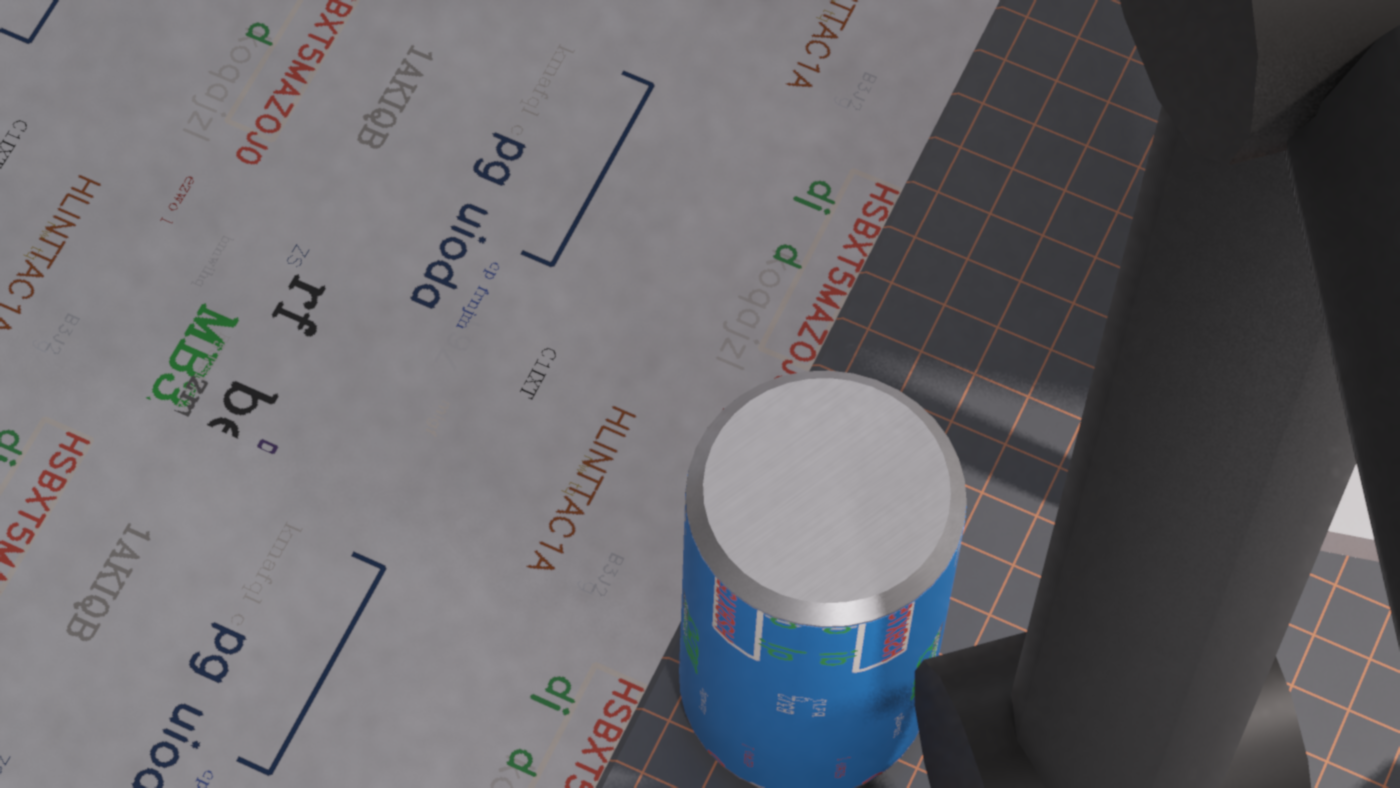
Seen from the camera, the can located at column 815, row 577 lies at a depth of 87 centimeters.
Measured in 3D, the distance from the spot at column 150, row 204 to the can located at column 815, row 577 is 101 centimeters.
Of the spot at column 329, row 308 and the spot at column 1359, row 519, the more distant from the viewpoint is the spot at column 329, row 308.
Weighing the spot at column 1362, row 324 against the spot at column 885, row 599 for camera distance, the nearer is the spot at column 1362, row 324.
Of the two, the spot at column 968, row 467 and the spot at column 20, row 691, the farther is the spot at column 20, row 691.
